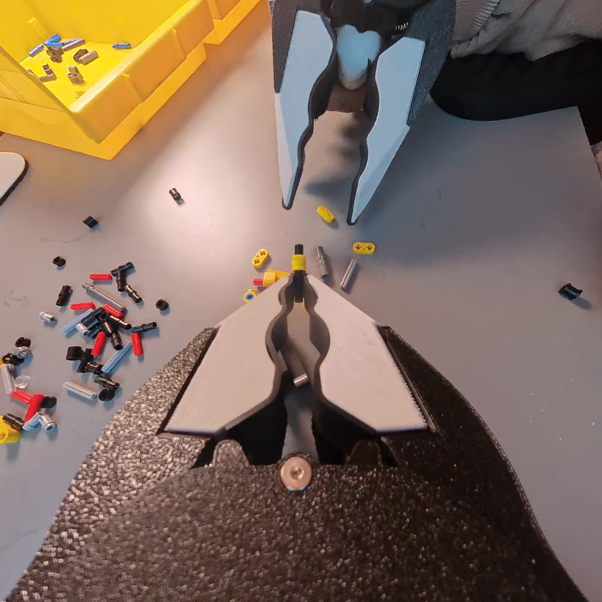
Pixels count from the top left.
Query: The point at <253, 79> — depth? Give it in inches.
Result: around 11.9 inches
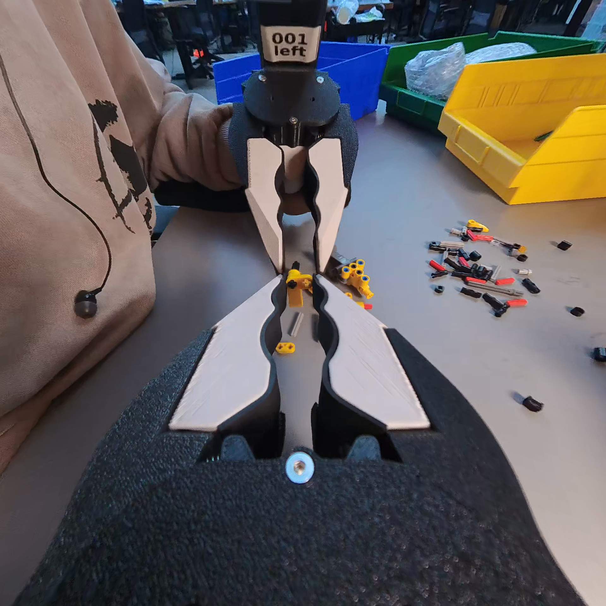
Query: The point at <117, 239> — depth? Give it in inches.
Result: around 8.9 inches
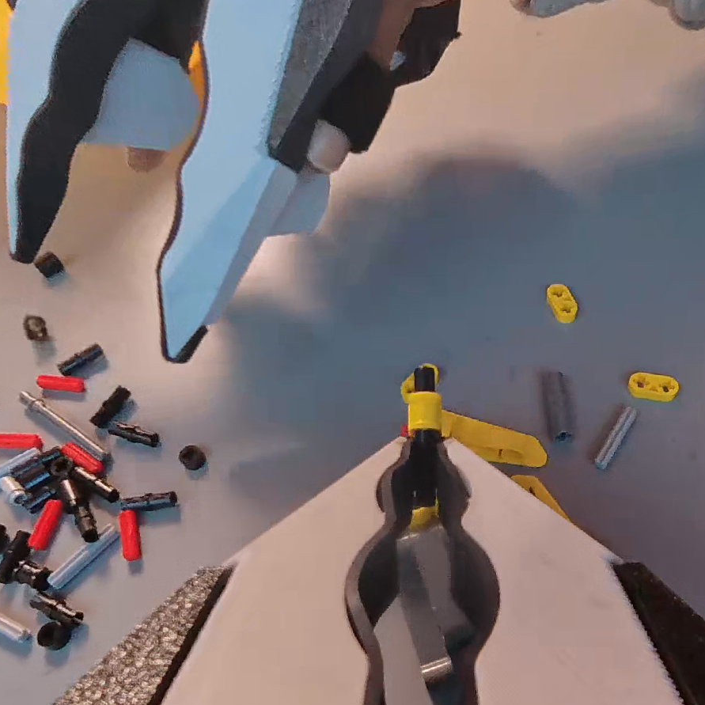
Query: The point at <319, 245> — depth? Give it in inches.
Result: around 10.7 inches
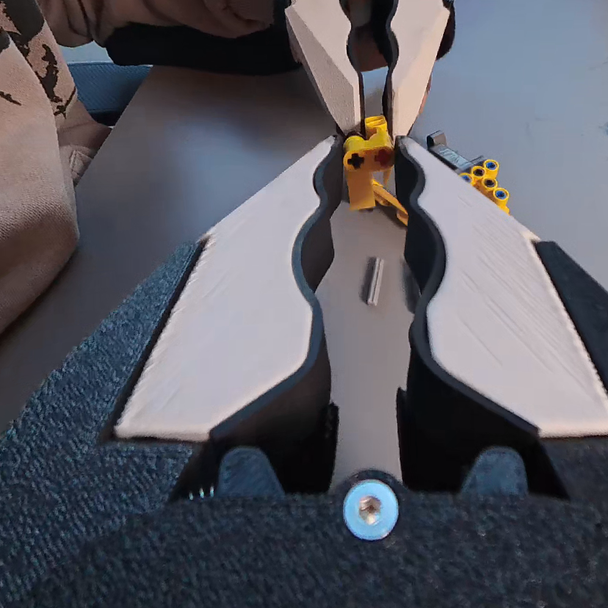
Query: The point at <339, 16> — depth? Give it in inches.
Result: around 6.6 inches
